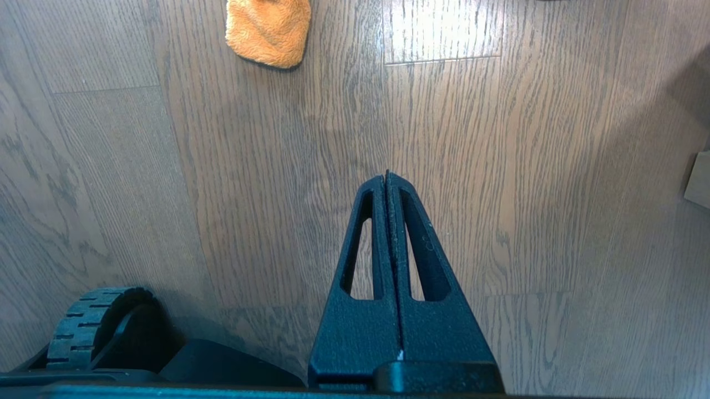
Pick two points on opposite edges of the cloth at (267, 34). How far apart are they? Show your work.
Physical size ≈ 8.7 cm
Opposite edges: (226, 34), (307, 34)
Size in pixels = 307 - 226 = 81 px
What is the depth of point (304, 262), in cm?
47.8
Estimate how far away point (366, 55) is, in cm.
38.3
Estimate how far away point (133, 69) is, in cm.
39.3
